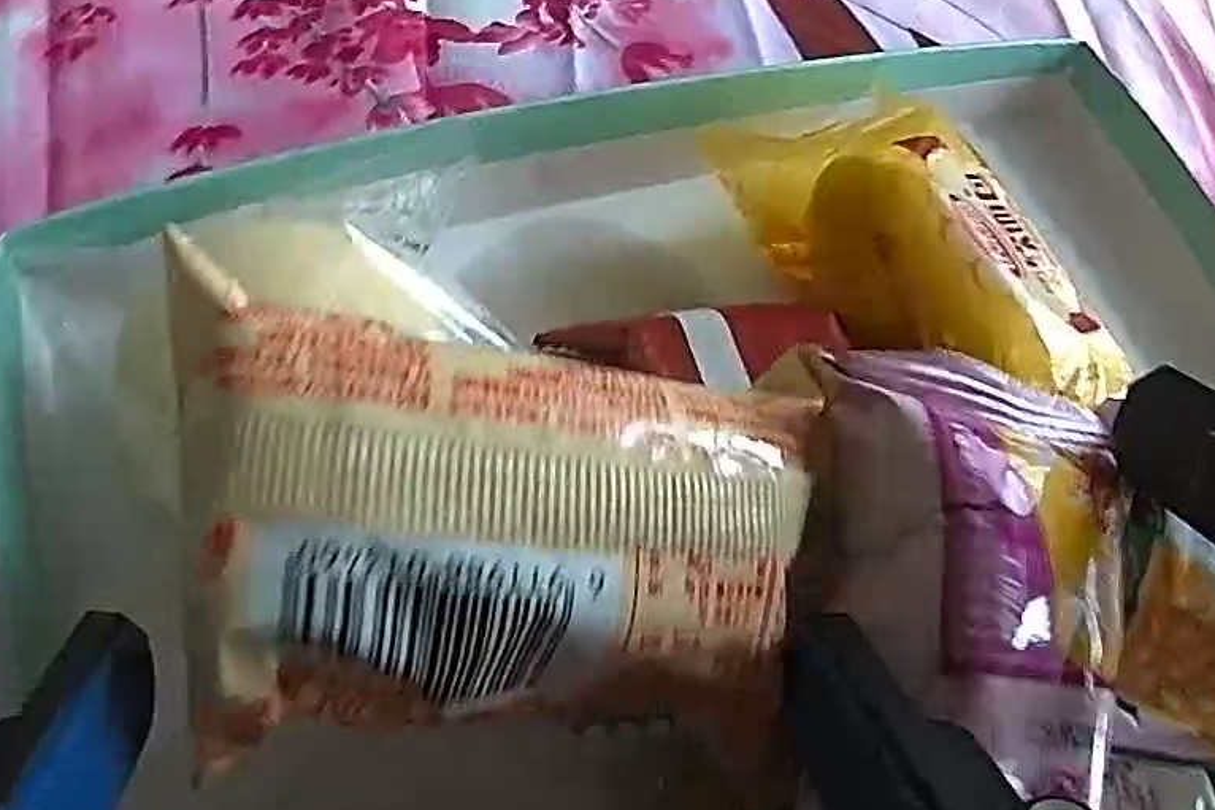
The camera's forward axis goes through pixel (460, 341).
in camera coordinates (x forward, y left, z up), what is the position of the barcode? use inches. [4.1, 0.0, -1.1]
